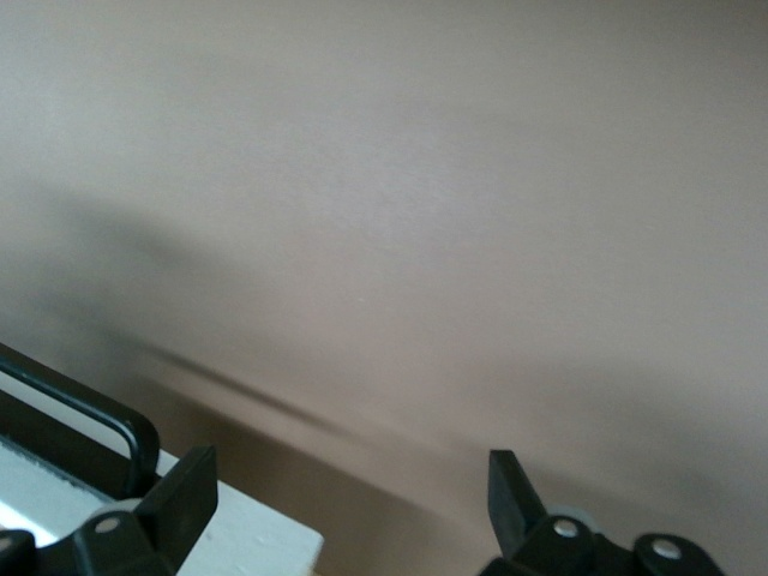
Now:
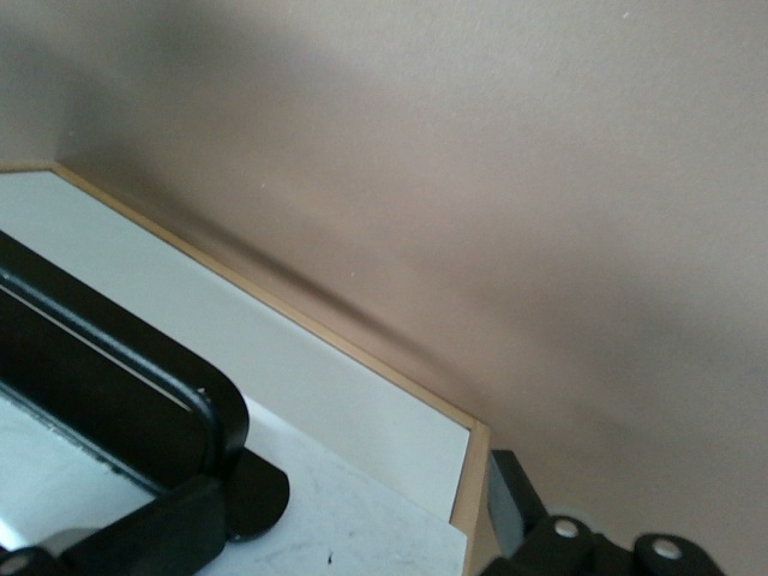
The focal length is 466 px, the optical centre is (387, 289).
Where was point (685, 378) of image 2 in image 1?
[472, 532]
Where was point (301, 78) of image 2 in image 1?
[192, 359]
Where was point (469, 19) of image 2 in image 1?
[280, 316]
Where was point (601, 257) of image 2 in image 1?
[391, 450]
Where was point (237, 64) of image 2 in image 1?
[154, 354]
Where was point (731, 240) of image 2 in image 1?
[462, 428]
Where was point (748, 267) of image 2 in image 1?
[478, 444]
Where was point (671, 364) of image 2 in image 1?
[459, 522]
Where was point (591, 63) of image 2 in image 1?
[350, 332]
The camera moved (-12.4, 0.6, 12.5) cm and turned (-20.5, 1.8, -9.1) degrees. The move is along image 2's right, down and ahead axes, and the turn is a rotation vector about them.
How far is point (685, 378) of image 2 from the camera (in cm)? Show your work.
In image 1: (472, 532)
Lens distortion: small
Corrected for the turn = (472, 532) rotated by (20.5, -1.8, 9.1) degrees = (426, 354)
Disparity in x = 426 - 685 = -259 px
Pixels from centre = 426 - 387 = 39 px
Depth = (focal length * move right - pixels from centre * move ahead) / disparity = (466 * (-12.4) - 39 * 12.5) / (-259) = (-5778.4 - 487.5) / (-259) = -6265.9 / (-259) = 24.2 cm
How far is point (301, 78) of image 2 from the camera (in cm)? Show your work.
In image 1: (192, 359)
Lens distortion: small
Corrected for the turn = (192, 359) rotated by (20.5, -1.8, 9.1) degrees = (174, 156)
Disparity in x = 174 - 301 = -127 px
Pixels from centre = 174 - 387 = -213 px
Depth = (focal length * move right - pixels from centre * move ahead) / disparity = (466 * (-12.4) - (-213) * 12.5) / (-127) = (-5778.4 - (-2662.5)) / (-127) = -3115.9 / (-127) = 24.5 cm
